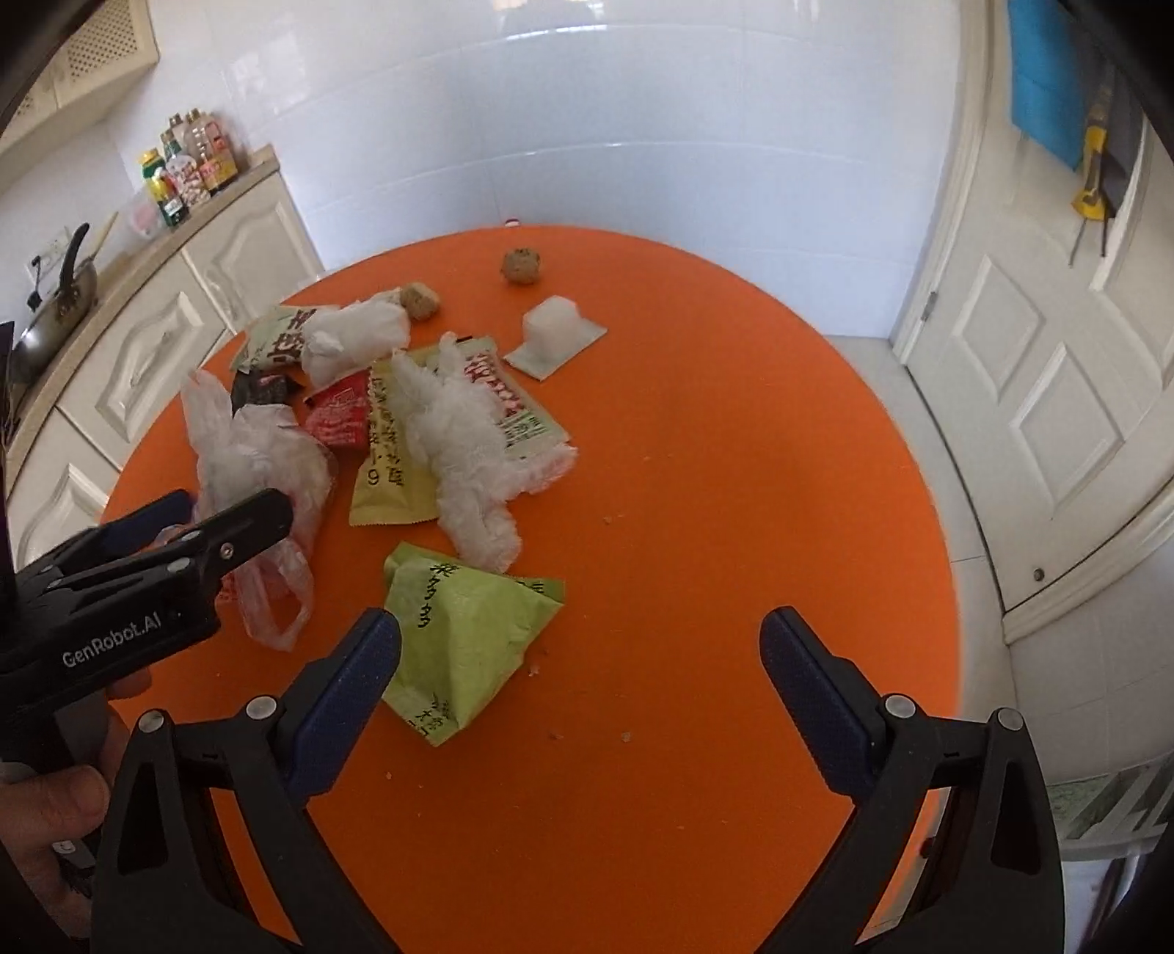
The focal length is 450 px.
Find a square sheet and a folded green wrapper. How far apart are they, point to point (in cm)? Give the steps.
Square sheet: at (556, 331), depth ≈ 20.7 cm
Folded green wrapper: at (463, 639), depth ≈ 11.9 cm
Offset in the image plane ≈ 11.8 cm
Depth offset = 20.7 - 11.9 = 8.8 cm
Total distance = sqrt(offset in the image plane^2 + depth offset^2) = sqrt(11.8^2 + 8.8^2) = 14.7 cm
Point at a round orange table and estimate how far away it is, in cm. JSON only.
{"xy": [734, 456], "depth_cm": 17.1}
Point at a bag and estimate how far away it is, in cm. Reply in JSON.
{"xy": [250, 456], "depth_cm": 14.4}
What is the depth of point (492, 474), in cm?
15.8
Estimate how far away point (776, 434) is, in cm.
17.4
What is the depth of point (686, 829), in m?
0.101
